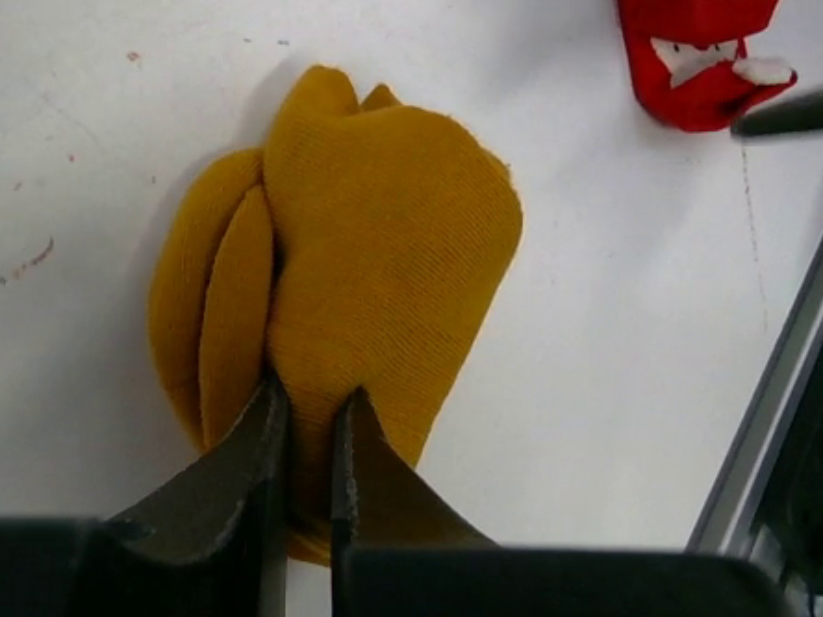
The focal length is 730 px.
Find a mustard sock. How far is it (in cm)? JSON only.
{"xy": [338, 254], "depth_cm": 13.7}
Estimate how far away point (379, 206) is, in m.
0.137
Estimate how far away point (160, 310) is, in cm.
14.3
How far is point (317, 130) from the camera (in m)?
0.147
